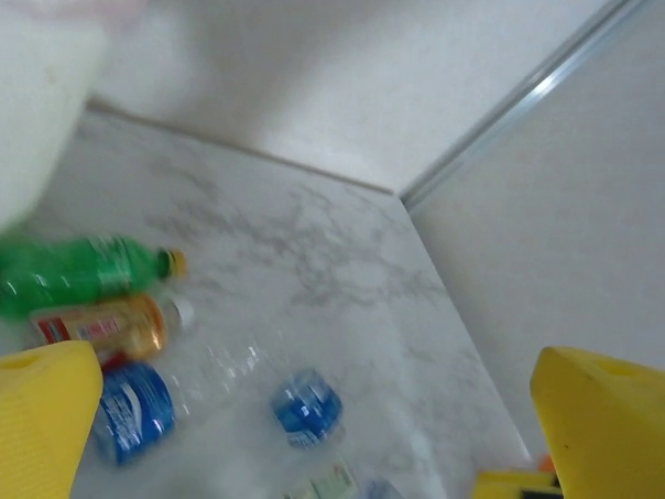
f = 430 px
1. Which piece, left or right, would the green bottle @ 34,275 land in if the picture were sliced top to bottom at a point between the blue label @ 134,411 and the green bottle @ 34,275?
left
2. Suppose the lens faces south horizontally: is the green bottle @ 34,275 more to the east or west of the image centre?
east
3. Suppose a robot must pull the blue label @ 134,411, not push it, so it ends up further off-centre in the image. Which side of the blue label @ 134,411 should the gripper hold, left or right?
left
